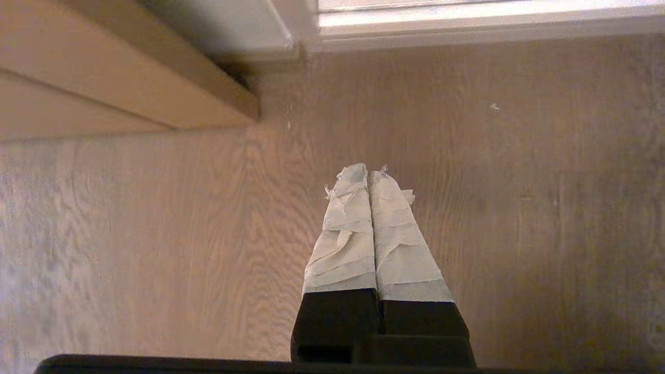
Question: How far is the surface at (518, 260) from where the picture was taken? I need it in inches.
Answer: It's about 21in away.

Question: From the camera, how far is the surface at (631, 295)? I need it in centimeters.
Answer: Estimated at 52cm.

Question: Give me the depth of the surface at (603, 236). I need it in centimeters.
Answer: About 53cm from the camera.

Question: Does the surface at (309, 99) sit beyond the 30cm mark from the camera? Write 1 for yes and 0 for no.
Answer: 1

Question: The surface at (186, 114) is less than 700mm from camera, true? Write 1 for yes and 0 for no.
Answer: 1

